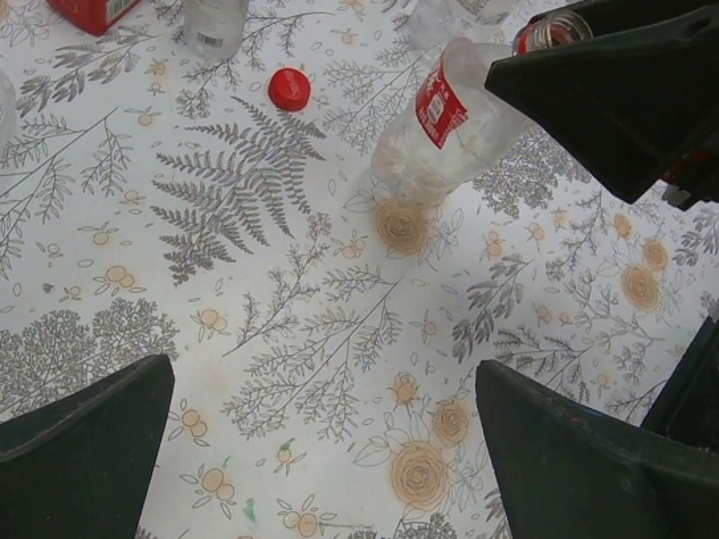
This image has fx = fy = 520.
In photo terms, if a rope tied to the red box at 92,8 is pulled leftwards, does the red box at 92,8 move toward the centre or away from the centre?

away from the centre

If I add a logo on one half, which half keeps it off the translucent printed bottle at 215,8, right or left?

right

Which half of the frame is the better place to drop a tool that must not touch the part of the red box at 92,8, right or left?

right

